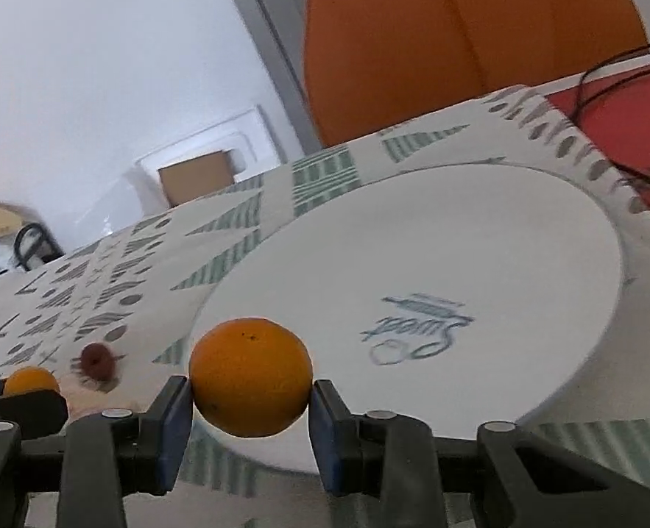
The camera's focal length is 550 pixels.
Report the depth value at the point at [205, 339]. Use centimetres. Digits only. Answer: 14.3
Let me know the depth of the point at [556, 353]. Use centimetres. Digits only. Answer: 18.8
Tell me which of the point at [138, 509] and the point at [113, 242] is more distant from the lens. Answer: point at [113, 242]
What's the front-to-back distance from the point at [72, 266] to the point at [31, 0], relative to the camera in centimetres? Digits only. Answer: 92.3
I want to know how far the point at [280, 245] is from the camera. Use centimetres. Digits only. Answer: 31.8
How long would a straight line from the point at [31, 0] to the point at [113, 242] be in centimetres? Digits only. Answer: 144.0
